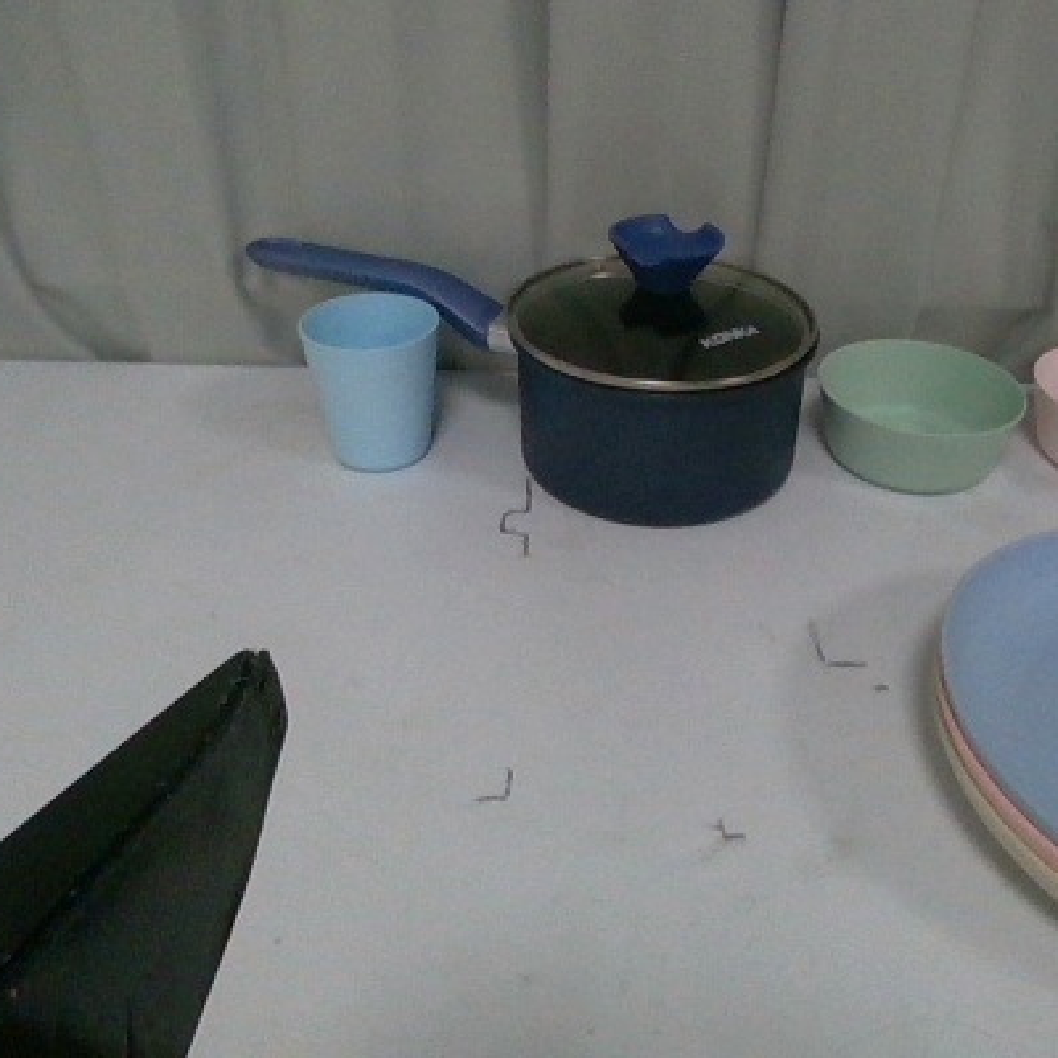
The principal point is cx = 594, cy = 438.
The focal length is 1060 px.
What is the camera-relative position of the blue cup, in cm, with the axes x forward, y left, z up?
[60.9, 13.0, 5.5]
